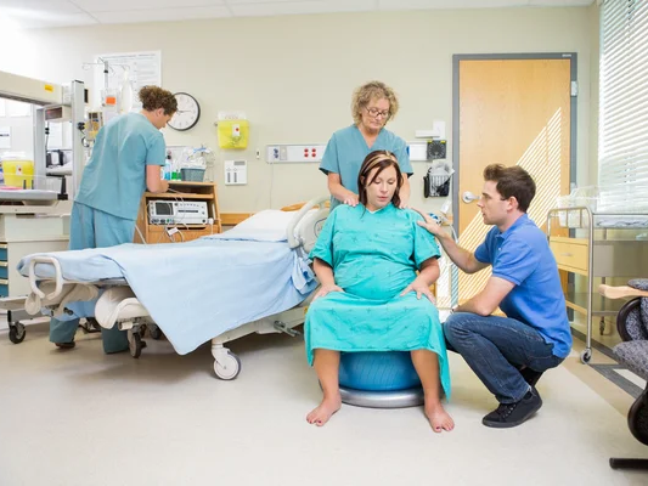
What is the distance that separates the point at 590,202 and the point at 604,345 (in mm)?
1113

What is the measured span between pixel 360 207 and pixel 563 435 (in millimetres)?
1150

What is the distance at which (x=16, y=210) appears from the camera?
323cm

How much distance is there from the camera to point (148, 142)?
2714mm

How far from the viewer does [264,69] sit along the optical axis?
412 centimetres

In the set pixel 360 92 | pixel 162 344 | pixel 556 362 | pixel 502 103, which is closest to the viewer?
pixel 556 362

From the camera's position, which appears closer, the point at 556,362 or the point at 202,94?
the point at 556,362

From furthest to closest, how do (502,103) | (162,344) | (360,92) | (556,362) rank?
(502,103) > (162,344) > (360,92) > (556,362)

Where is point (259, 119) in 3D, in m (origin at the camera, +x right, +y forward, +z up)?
(-0.53, 4.13, 1.01)

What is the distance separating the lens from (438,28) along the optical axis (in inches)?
155

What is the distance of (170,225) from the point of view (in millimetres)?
3635

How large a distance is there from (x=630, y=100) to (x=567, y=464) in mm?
2683

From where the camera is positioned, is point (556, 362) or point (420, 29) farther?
point (420, 29)

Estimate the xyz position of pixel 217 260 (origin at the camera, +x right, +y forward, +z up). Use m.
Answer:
(-0.50, 2.35, -0.08)

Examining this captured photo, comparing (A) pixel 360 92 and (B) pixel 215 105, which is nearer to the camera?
(A) pixel 360 92

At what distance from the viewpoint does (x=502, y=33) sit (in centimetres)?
389

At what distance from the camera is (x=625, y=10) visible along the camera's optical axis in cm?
332

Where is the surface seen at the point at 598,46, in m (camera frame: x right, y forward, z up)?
(2.05, 3.69, 1.46)

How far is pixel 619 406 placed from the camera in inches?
78.2

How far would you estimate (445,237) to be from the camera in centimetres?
210

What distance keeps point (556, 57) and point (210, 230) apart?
2983 mm

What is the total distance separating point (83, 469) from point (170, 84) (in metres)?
3.42

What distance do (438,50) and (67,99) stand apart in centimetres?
275
